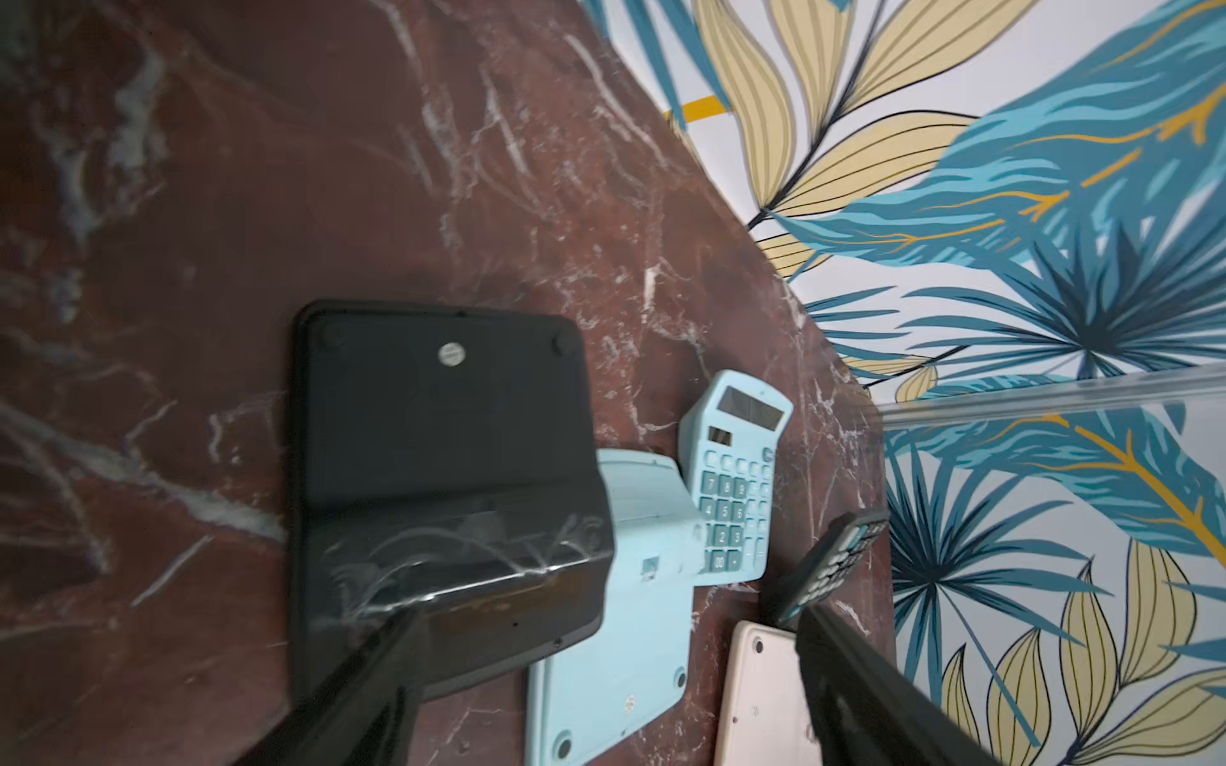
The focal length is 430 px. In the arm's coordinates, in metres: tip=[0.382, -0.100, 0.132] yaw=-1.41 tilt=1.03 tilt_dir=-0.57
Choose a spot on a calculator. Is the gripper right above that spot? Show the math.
Calculator: at (734, 424)
Where the gripper would land: (434, 575)
Offset right in the image: about 0.237 m
Offset up in the image: about 0.073 m
Image right, in the arm's axes = (cos(yaw), sin(yaw)) = (cos(-1.41), sin(-1.41)) = (0.160, -0.987)
Image up, in the arm's axes = (-sin(yaw), cos(yaw)) = (0.987, 0.160)
Move = offset right * image right + offset up * image up = 0.237 * (0.160, -0.987) + 0.073 * (0.987, 0.160) = (0.110, -0.222) m
New position = tip + move = (0.382, -0.100) + (0.110, -0.222) = (0.492, -0.322) m
Length of the move = sqrt(0.110^2 + (-0.222)^2) = 0.248 m
Lined up (within 0.02 m)? 0.248 >= 0.02, so no
